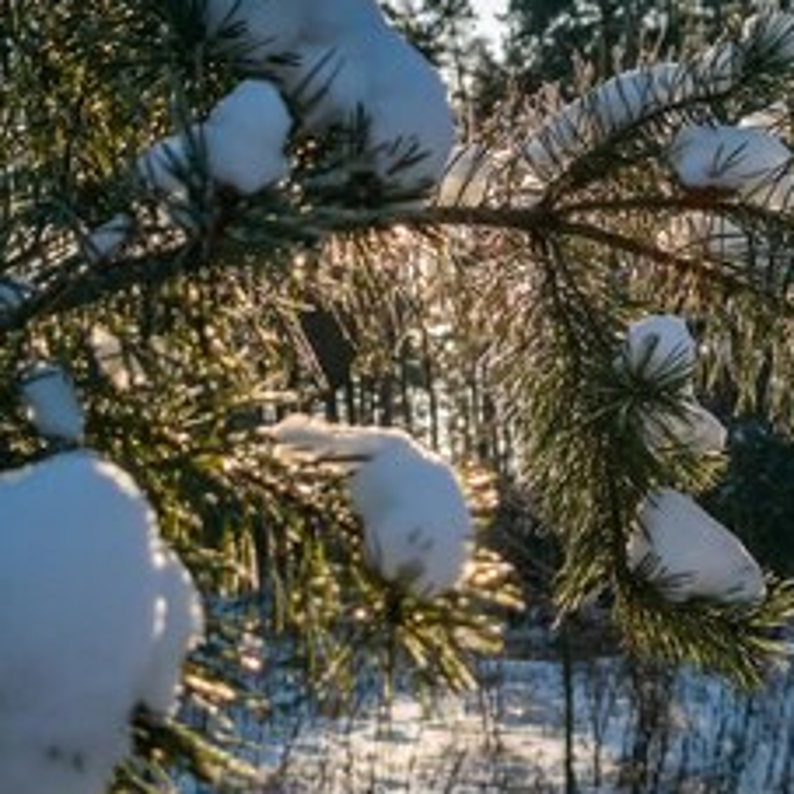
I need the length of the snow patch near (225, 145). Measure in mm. Roughly 64 mm.
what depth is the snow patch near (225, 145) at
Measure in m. Roughly 0.579 m.
